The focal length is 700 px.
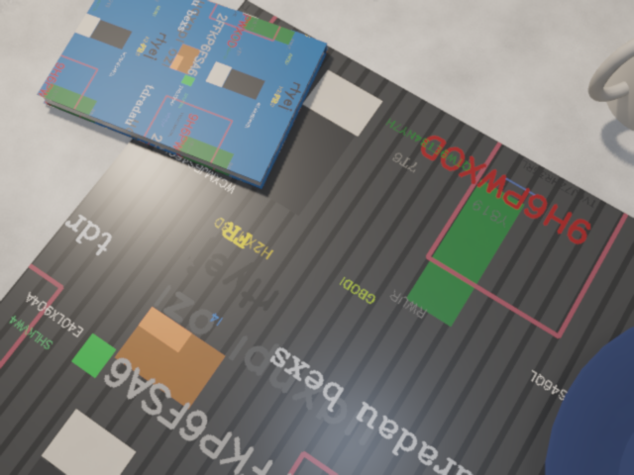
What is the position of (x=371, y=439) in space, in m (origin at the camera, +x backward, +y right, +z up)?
(-0.448, 0.035, -0.129)

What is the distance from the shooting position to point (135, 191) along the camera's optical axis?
1.643 ft

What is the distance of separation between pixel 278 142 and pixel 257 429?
197mm

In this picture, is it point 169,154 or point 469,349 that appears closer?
point 469,349

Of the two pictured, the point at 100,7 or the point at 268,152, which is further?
the point at 100,7

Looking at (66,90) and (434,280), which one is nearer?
(434,280)

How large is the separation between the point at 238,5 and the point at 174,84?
92mm

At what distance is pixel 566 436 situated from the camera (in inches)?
16.88

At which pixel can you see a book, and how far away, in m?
(188,80), 0.513 m

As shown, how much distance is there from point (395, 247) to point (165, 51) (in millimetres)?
223

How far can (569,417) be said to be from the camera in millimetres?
431

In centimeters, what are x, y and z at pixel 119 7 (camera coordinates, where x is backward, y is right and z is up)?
(-53.3, -15.0, 17.5)

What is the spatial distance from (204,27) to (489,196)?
24.6cm

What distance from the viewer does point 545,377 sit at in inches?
18.10

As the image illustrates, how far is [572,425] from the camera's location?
43.2cm

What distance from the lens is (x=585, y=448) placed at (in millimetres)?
433

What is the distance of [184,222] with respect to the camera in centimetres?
49.4

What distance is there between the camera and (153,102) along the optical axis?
508 mm
